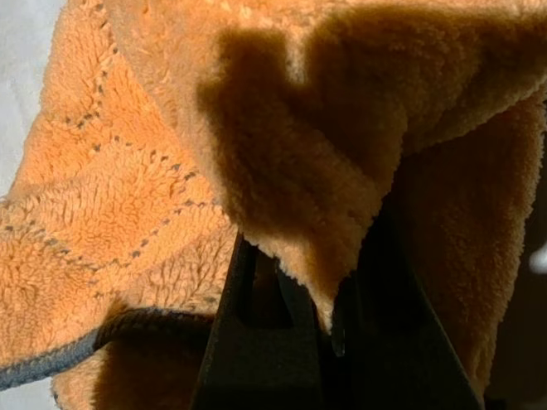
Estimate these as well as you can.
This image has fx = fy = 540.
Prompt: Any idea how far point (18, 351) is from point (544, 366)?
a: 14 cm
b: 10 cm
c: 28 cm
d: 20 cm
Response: a

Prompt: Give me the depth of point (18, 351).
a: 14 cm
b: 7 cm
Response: a

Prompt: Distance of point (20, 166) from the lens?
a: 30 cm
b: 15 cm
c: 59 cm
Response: b

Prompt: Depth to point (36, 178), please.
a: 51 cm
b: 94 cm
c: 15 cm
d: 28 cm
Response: c

